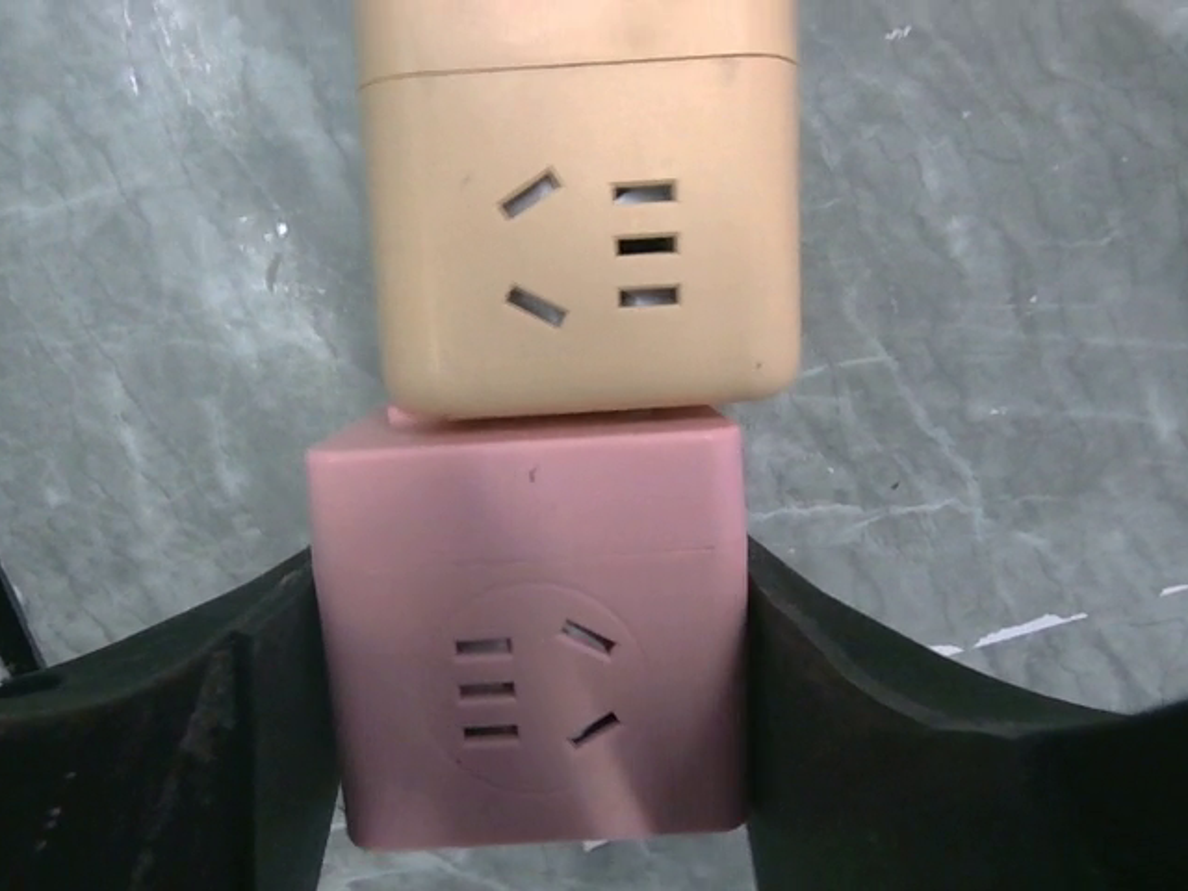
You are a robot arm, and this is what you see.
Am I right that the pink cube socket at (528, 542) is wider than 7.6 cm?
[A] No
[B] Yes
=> [A] No
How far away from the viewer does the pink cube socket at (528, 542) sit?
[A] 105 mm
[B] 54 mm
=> [A] 105 mm
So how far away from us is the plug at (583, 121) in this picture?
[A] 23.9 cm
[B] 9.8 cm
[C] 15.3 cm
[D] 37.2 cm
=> [B] 9.8 cm
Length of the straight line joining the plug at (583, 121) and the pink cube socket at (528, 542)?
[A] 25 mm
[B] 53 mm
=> [B] 53 mm
